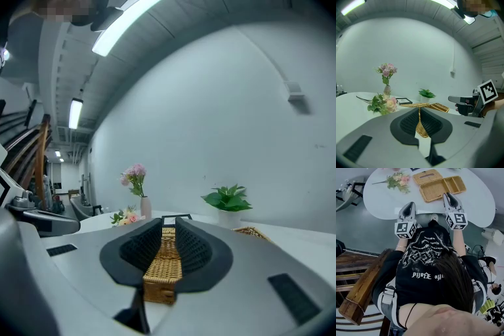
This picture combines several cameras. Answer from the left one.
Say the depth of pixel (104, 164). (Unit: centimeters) 161.9cm
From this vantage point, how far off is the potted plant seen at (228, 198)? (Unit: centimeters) 32.5cm
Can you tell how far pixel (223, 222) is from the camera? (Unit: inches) 12.9in
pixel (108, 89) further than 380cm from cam No
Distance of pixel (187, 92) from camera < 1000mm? Yes
